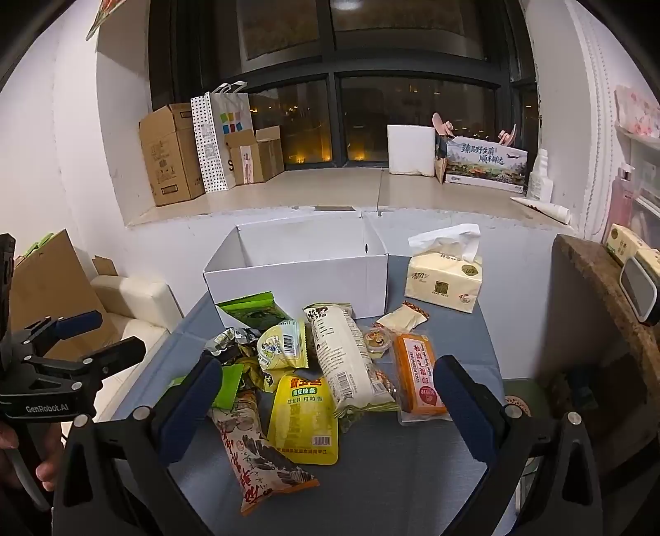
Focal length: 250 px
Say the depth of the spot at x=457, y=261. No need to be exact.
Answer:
Around 0.40 meters
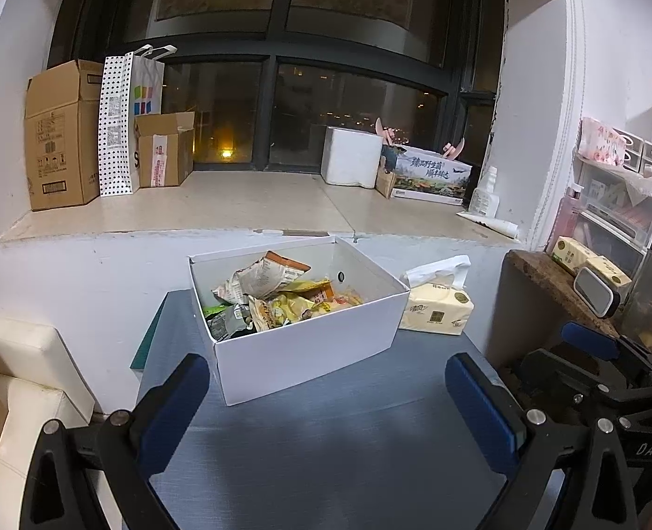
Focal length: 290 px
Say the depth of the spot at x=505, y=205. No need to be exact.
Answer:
Around 0.77 meters
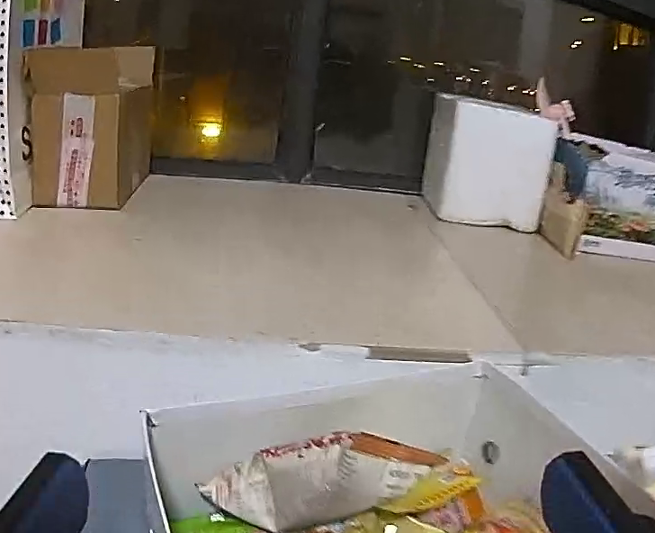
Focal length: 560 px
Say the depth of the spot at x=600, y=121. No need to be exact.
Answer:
Around 0.97 meters
